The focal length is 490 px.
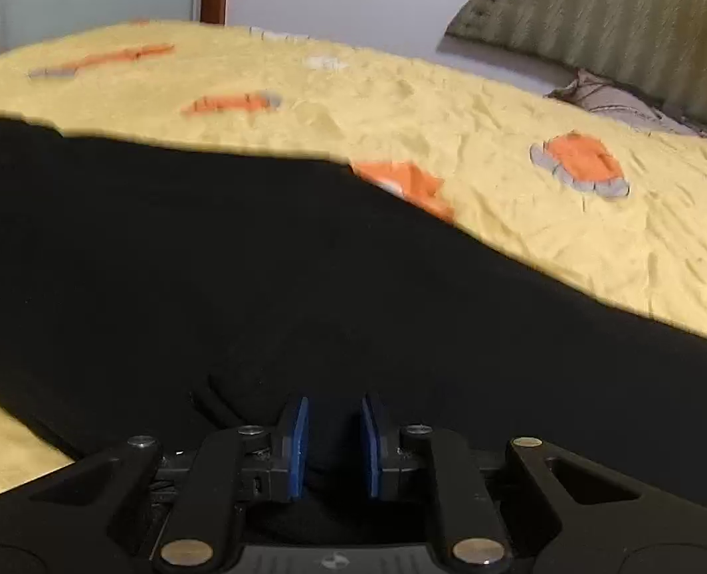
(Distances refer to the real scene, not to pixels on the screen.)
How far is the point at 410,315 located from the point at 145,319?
10.0 cm

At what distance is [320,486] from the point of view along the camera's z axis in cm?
12.4

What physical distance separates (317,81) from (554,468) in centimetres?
50.6

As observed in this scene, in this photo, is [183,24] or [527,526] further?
[183,24]

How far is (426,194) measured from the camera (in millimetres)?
315

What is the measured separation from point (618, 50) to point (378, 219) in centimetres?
120.7

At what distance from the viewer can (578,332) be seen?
0.612ft

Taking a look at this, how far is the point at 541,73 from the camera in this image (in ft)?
3.911

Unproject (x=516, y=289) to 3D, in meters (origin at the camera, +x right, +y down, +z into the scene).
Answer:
(0.069, 0.001, 0.202)

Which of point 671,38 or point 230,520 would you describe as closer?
point 230,520

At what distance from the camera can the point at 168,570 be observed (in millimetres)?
51

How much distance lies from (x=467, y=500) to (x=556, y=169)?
394mm

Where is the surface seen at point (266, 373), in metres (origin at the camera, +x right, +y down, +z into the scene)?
(-0.027, 0.027, 0.153)

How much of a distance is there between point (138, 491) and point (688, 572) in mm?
82

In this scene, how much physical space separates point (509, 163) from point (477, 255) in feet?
0.685

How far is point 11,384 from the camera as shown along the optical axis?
0.476 ft

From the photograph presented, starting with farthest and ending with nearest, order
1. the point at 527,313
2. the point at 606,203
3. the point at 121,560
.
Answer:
the point at 606,203 > the point at 527,313 > the point at 121,560

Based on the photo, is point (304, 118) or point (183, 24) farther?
point (183, 24)

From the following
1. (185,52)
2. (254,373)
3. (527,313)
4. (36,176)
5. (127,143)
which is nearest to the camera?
(254,373)

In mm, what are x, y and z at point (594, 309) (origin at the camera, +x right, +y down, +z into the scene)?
(105, 10, 200)

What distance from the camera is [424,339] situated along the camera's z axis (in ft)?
0.573

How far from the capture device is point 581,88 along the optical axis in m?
1.057

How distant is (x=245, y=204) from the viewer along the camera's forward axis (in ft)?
0.814
